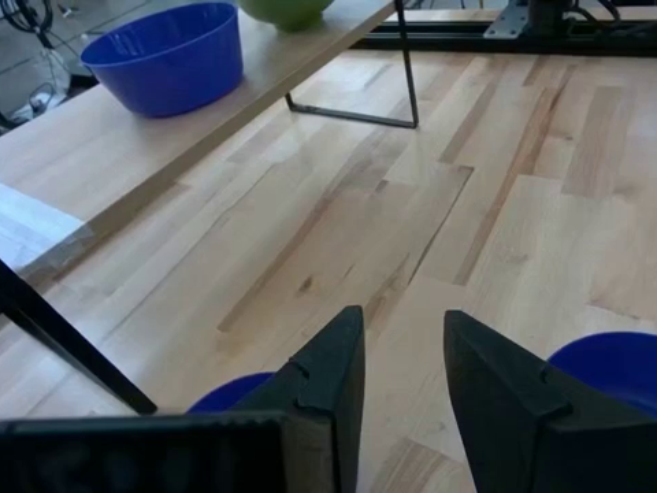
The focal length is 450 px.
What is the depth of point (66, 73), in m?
2.899
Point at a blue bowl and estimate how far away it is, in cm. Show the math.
Position in the image: (164, 60)
Edge pixels: (104, 85), (239, 39)
Apparent size = √((239 - 104)² + (85 - 39)²) = 143 px
True size ≈ 9.7 cm
Distance = focal length × true size / apparent size = 450 × 9.7 / 143 = 30.5 cm
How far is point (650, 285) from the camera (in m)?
0.335
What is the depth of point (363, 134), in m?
0.551
